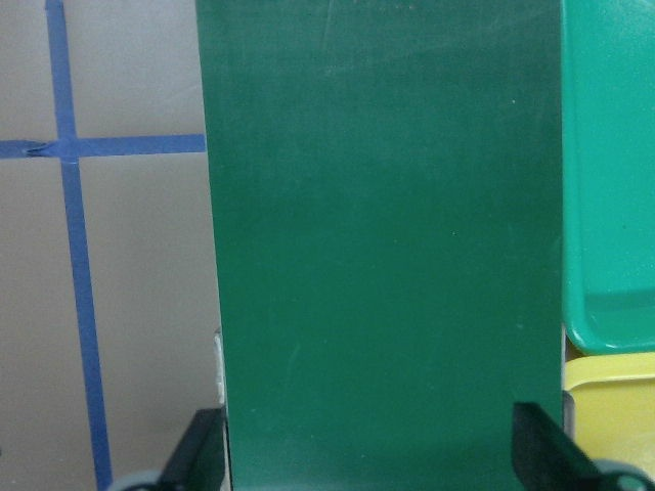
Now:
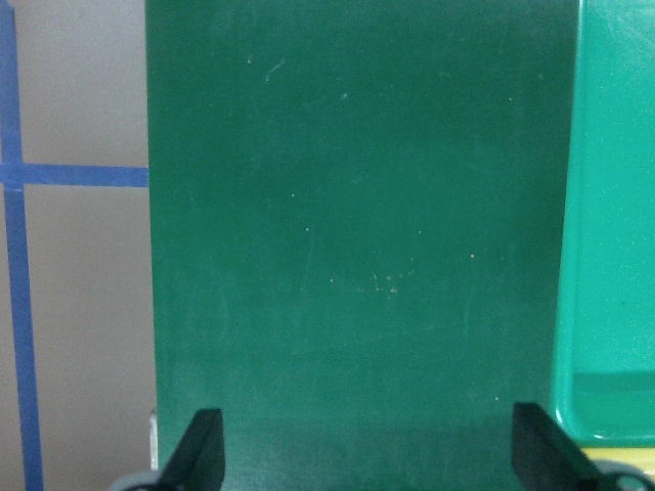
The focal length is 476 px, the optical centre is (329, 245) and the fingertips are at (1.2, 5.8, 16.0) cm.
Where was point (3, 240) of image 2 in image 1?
[62, 209]
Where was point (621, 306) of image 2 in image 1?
[624, 230]
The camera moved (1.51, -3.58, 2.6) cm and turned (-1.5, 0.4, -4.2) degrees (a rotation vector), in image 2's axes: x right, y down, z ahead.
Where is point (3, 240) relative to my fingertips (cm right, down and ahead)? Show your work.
Match in image 1: (62, 209)
Lens distortion: small
With the camera's turn undone = (62, 209) rotated by (1.5, -0.4, 4.2) degrees = (61, 177)
Shift in y = 177 − 240 = -63 px
Pixels from centre = 177 − 245 = -68 px
Depth = (focal length × move down − pixels from centre × move ahead) ÷ shift = (476 × (-3.58) − (-68) × 2.6) ÷ (-63) = (-1704.08 − (-176.8)) ÷ (-63) = -1527.28 ÷ (-63) = 24.2 cm
Right of the camera = (x − centre x) × depth ÷ focal length = (3 − 329) × 24.2 ÷ 476 = -16.6 cm
Down from the camera = (y − centre y) × depth ÷ focal length = (240 − 245) × 24.2 ÷ 476 = -0.3 cm
From the fingertips = (right, down, depth) − fingertips = (-16.6, -0.3, 24.2) − (1.2, 5.8, 16.0) = (-17.8, -6.1, 8.2) cm
Would closing now pinch that exact spot? no
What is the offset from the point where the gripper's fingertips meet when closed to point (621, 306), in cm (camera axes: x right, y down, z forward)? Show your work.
Match in image 1: (624, 230)
Lens distortion: small
With the camera's turn undone = (624, 230) rotated by (1.5, -0.4, 4.2) degrees = (620, 239)
Shift in y = 239 − 306 = -67 px
Pixels from centre = 239 − 245 = -6 px
Depth = (focal length × move down − pixels from centre × move ahead) ÷ shift = (476 × (-3.58) − (-6) × 2.6) ÷ (-67) = (-1704.08 − (-15.6)) ÷ (-67) = -1688.48 ÷ (-67) = 25.2 cm
Right of the camera = (x − centre x) × depth ÷ focal length = (621 − 329) × 25.2 ÷ 476 = 15.5 cm
Down from the camera = (y − centre y) × depth ÷ focal length = (306 − 245) × 25.2 ÷ 476 = 3.2 cm
From the fingertips = (right, down, depth) − fingertips = (15.5, 3.2, 25.2) − (1.2, 5.8, 16.0) = (14.3, -2.6, 9.2) cm
Would closing now pinch that exact spot? no
